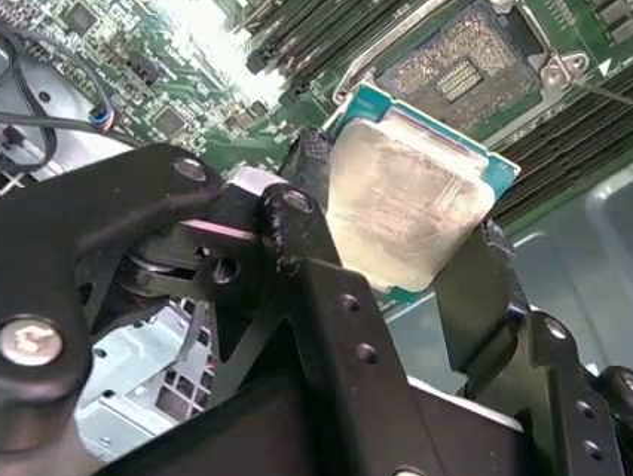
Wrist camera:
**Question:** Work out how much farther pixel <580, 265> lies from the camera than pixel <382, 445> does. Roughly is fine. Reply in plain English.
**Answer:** The offset in depth of pixel <580, 265> relative to pixel <382, 445> is 204 millimeters.

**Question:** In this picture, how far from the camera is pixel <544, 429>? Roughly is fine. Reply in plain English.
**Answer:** As far as I can tell, pixel <544, 429> is 86 millimeters from the camera.

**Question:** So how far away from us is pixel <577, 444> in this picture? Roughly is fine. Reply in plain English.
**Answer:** In this image, the depth of pixel <577, 444> is roughly 82 millimeters.

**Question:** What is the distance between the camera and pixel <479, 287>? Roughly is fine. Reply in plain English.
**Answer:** From the lens, pixel <479, 287> is about 136 millimeters away.

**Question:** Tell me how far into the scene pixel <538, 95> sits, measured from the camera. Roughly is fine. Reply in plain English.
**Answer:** The distance between the lens and pixel <538, 95> is 269 millimeters.

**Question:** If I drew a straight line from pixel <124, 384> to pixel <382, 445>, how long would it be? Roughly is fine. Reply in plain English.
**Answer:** The actual distance between pixel <124, 384> and pixel <382, 445> is close to 245 millimeters.

